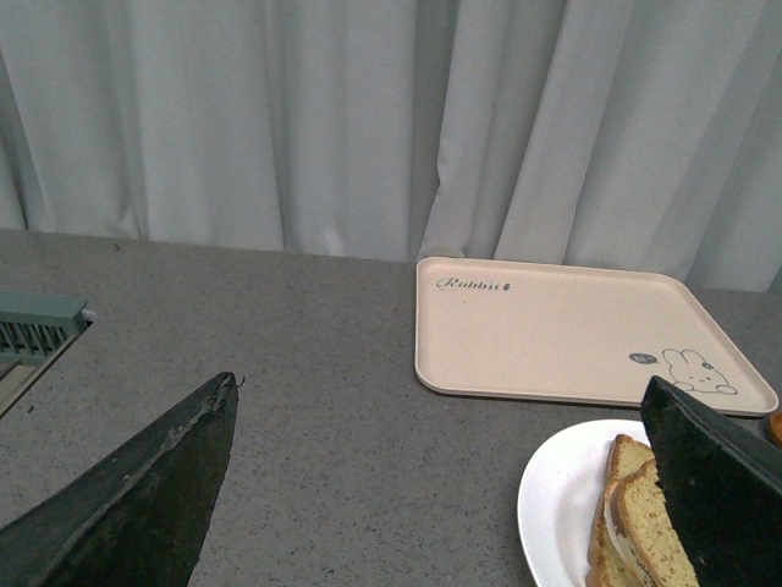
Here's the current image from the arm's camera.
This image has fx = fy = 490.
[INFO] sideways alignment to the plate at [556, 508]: 119 millimeters to the right.
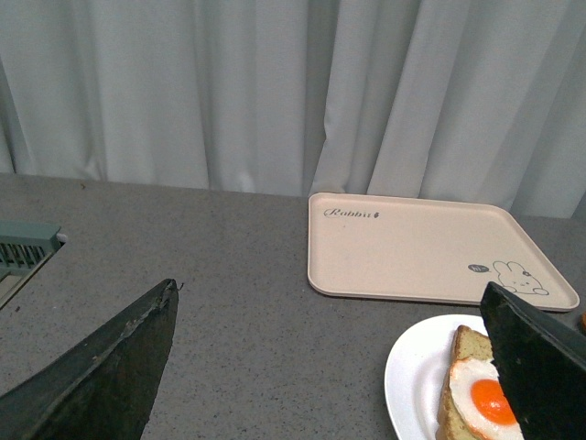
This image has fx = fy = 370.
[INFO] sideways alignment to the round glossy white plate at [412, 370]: 116 millimeters to the right.
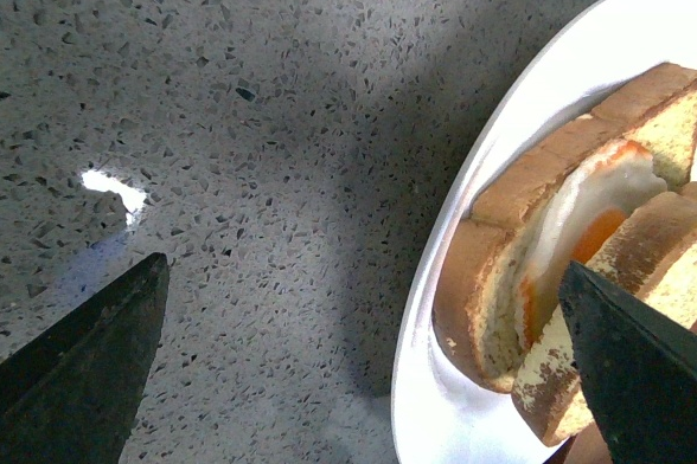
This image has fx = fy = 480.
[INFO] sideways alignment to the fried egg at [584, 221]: 90 millimeters to the right.
